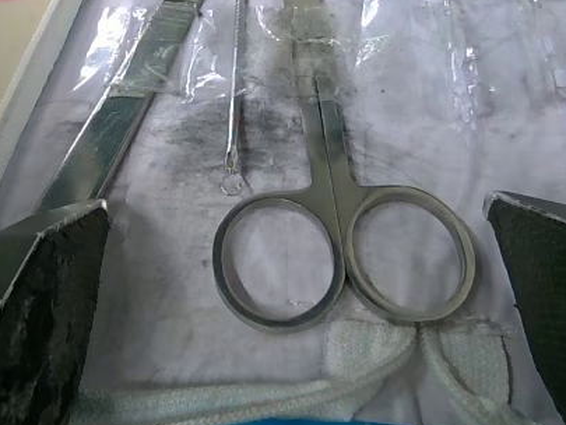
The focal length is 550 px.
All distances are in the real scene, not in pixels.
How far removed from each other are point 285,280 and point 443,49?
0.07m

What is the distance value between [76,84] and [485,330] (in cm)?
9.5

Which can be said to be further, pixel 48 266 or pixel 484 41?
pixel 484 41

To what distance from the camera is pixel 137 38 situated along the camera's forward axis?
12.4 cm

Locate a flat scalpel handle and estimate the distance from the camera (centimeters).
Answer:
(153, 90), 11.5 centimeters

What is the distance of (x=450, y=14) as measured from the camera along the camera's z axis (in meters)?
0.13

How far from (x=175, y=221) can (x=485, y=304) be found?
55 millimetres

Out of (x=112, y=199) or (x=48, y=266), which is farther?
(x=112, y=199)

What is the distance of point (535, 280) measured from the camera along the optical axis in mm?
94

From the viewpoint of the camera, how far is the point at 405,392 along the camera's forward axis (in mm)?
84

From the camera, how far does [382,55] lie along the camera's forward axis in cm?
12.1

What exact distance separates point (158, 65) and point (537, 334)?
0.09m

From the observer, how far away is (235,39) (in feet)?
0.40

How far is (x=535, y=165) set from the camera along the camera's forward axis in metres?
0.11

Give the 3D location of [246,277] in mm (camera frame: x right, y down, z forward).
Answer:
(-6, 11, 95)

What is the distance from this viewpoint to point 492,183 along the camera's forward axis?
10.5 cm

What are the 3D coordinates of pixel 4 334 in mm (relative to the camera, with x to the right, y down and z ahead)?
(-32, 14, 60)

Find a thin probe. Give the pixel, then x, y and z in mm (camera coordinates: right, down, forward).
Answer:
[236, 62], at (-10, -33, 120)
